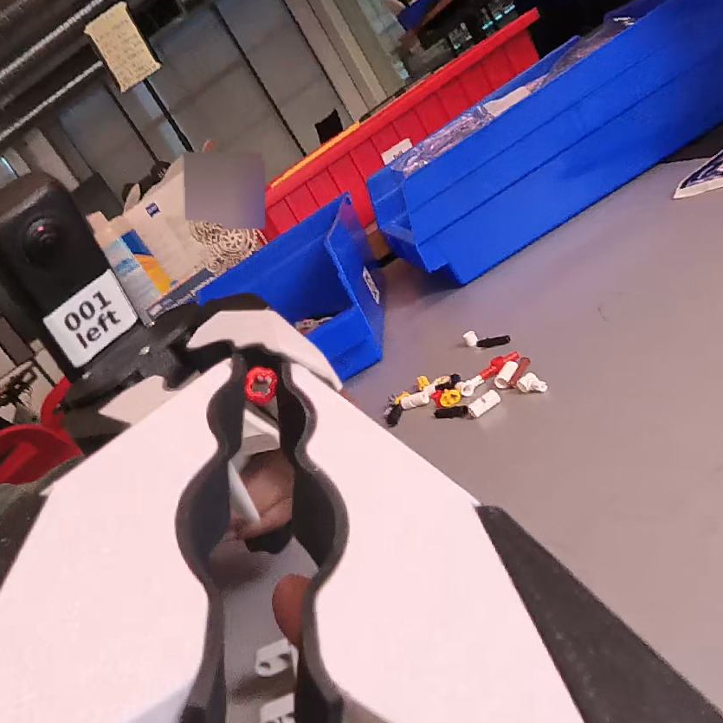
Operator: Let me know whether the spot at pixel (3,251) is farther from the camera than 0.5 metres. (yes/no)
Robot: No.
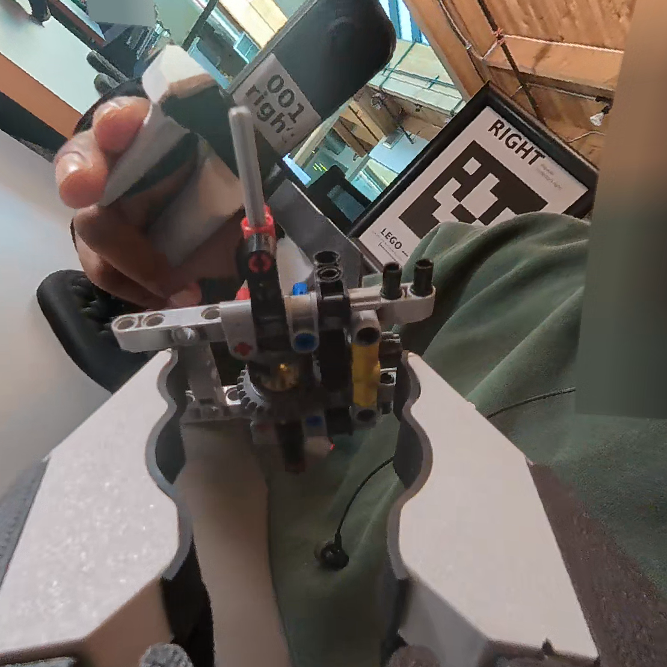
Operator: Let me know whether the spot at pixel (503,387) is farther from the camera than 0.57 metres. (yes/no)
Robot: No.
